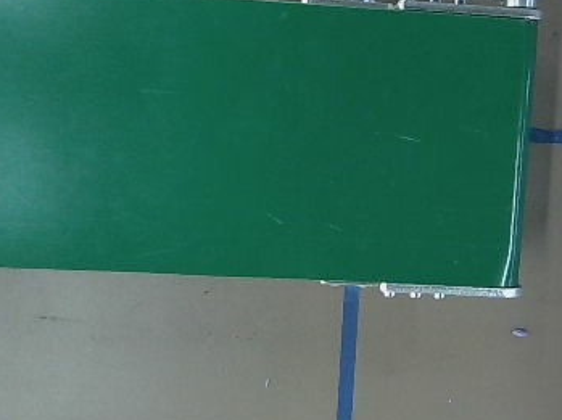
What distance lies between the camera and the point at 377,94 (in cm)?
39.7

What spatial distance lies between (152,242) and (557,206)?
25.8 cm

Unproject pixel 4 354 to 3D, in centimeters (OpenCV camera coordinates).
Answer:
(-17.1, 9.0, 48.9)

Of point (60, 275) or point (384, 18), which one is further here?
point (60, 275)

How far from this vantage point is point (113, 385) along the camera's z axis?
1.612ft

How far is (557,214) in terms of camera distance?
18.66 inches

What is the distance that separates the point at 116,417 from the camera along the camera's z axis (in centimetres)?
49.4

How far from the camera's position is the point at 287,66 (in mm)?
396

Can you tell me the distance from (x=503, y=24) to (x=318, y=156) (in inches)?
4.85

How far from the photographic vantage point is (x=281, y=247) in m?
0.408

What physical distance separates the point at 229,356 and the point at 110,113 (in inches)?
7.01

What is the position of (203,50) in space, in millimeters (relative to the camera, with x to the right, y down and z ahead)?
(-40, -84, 396)

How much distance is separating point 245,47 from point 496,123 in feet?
0.466

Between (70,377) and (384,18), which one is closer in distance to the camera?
(384,18)

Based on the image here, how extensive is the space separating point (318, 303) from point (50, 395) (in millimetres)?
177

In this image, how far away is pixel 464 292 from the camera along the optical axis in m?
0.409

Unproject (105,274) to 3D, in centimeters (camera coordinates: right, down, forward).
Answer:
(-10.9, 4.0, 48.2)

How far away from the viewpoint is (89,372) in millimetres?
490

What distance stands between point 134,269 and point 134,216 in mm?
28

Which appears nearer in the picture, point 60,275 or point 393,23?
point 393,23

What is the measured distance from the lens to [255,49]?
0.395m
